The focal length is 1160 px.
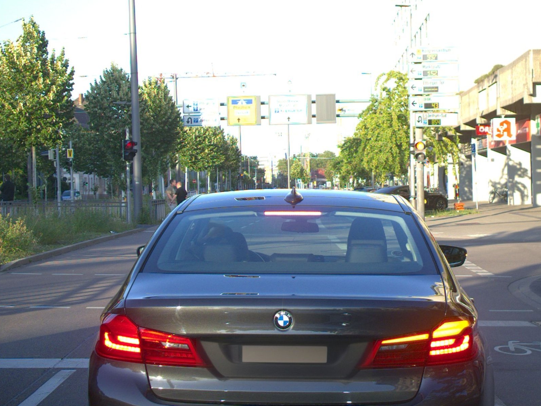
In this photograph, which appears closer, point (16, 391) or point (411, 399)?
point (411, 399)

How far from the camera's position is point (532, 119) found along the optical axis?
58.7 m

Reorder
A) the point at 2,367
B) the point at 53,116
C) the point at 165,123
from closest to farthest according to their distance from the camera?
the point at 2,367 → the point at 53,116 → the point at 165,123

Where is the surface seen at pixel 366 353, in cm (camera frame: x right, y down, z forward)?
(37, 58, 448)

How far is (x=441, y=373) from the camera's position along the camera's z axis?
15.1 feet

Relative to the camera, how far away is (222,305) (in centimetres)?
448

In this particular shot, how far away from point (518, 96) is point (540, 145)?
10041 millimetres

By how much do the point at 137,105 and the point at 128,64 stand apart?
6.93 ft

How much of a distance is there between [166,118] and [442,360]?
58.1 metres

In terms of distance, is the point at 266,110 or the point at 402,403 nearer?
the point at 402,403

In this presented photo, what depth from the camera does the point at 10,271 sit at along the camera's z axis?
19.4m

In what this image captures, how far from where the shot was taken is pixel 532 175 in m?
62.2

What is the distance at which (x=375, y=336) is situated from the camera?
4.47 meters

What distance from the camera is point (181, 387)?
4605 mm

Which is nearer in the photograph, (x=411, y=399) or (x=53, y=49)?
(x=411, y=399)

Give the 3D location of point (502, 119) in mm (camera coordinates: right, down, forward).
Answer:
(12497, -4453, 62266)

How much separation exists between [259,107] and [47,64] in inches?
1626

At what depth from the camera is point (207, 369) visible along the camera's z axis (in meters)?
4.59

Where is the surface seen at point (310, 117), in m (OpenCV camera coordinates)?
(2.58, -5.48, 74.93)

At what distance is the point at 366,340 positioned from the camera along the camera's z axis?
14.6 feet

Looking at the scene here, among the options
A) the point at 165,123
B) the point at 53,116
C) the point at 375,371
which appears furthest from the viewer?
the point at 165,123

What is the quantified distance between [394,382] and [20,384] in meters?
4.97

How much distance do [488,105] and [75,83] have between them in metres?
33.0
